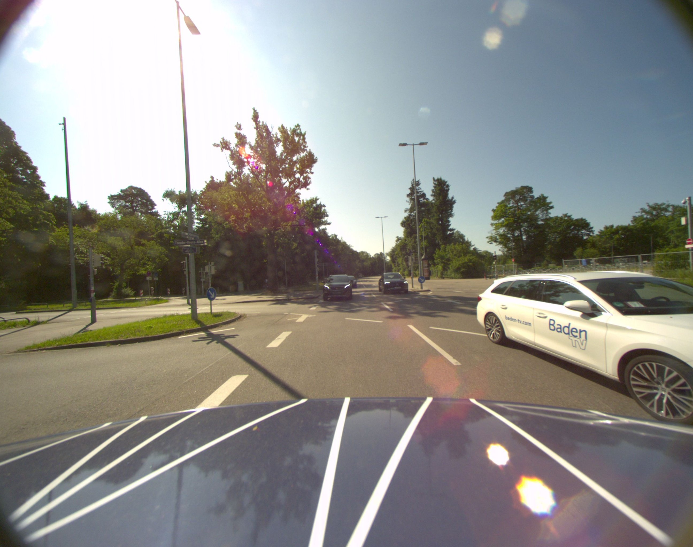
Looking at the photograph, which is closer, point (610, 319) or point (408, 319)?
point (610, 319)

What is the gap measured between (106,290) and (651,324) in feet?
182

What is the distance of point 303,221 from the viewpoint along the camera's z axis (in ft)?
83.0

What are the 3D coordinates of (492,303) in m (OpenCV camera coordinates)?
(3.04, 0.58, 5.12)

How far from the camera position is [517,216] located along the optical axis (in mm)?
58711

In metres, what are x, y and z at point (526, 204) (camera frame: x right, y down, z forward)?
(46.12, -18.64, 63.02)

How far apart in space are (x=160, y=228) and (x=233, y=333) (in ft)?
167

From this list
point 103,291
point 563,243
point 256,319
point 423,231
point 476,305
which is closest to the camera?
point 476,305

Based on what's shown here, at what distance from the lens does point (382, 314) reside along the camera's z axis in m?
9.76

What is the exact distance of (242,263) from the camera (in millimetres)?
37601

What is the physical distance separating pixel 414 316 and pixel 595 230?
97.8m

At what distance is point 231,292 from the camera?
34.6 m

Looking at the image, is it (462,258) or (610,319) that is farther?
(462,258)

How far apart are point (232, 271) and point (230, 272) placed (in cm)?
36

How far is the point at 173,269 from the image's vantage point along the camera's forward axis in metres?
37.1

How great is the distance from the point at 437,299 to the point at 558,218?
91.5 metres

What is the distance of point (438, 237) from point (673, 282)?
149ft

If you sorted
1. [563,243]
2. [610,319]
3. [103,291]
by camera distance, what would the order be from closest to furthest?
[610,319] < [103,291] < [563,243]

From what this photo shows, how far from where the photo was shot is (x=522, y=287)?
4415 millimetres

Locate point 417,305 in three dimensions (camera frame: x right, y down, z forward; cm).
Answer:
(347, 146, 1211)

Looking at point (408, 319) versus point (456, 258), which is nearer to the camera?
point (408, 319)

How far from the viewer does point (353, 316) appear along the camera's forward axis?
996cm

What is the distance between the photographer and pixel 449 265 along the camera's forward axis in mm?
47380
